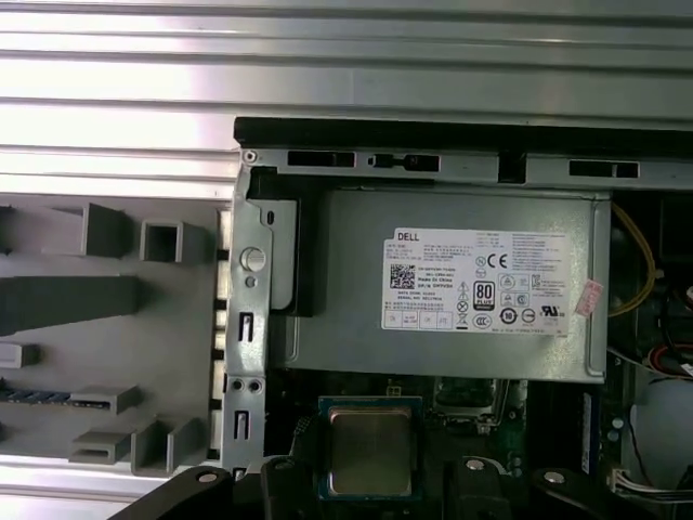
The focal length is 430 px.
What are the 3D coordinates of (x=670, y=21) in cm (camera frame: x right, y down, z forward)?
(25.5, -19.2, 33.4)

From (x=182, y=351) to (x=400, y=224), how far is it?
0.765ft

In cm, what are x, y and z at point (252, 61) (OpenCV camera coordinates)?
(-7.6, -16.6, 34.5)

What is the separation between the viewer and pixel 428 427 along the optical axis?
0.467 ft

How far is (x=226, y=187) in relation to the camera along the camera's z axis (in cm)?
34.3

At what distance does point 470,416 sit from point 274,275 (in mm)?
213

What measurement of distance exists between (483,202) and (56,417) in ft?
1.183

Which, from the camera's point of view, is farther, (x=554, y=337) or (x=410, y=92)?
(x=410, y=92)

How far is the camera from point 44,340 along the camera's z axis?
0.339 meters

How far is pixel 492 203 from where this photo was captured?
0.583 ft

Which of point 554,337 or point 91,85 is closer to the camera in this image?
point 554,337

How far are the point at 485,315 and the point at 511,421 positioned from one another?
178mm

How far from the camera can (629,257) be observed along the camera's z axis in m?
0.309

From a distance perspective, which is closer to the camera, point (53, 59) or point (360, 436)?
point (360, 436)

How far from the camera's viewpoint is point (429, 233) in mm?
179

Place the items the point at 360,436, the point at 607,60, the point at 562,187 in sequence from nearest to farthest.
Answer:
the point at 360,436
the point at 562,187
the point at 607,60

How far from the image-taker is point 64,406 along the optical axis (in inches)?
13.27

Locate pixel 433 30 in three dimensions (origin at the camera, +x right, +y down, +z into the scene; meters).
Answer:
(0.070, -0.188, 0.340)

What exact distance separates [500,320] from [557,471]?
0.077 metres

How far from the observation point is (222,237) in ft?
1.123

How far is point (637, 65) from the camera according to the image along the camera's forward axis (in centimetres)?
33.4

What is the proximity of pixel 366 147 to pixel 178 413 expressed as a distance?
0.887 feet

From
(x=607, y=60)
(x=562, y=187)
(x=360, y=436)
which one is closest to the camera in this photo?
(x=360, y=436)
